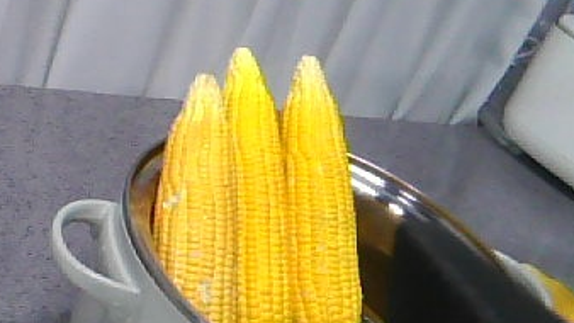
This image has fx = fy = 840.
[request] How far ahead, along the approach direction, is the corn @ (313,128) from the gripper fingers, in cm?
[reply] Roughly 38.1 cm.
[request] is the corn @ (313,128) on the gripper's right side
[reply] yes
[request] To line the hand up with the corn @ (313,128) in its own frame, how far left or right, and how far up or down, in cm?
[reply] Right 8.6 cm, down 15.6 cm.
